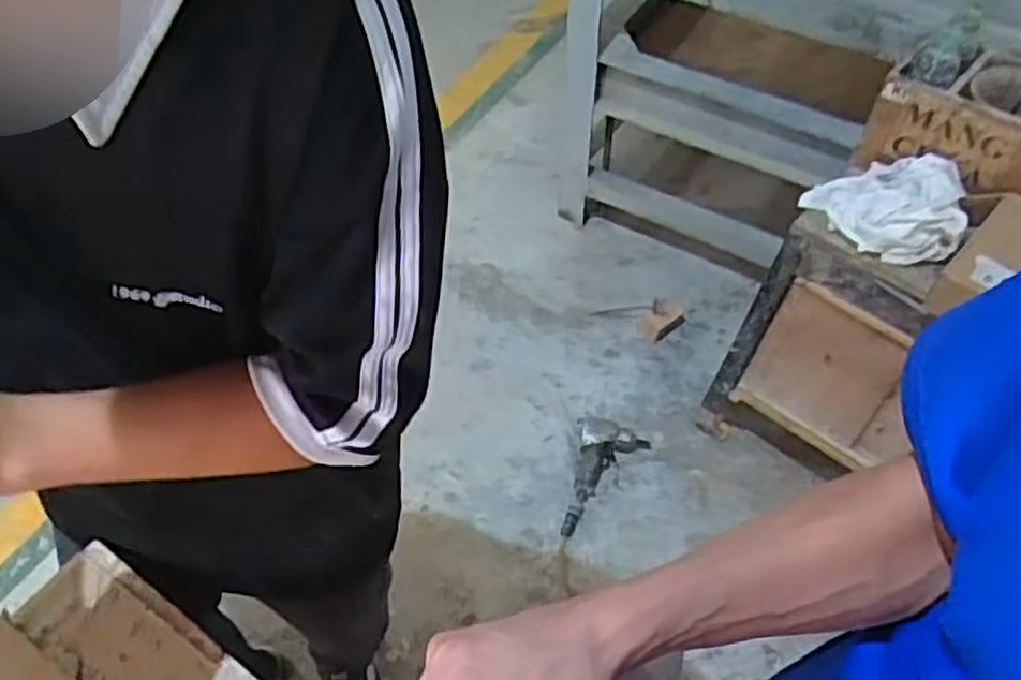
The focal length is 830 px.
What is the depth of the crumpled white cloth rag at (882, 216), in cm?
119.6
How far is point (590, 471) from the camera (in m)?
1.617
